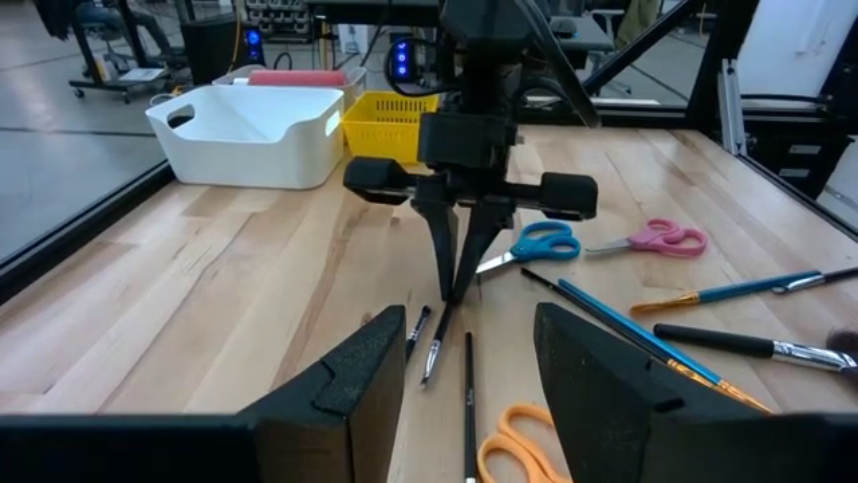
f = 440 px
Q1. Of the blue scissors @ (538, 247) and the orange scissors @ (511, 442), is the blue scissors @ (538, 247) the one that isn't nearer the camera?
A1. yes

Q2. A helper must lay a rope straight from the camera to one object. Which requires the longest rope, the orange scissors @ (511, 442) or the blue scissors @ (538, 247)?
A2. the blue scissors

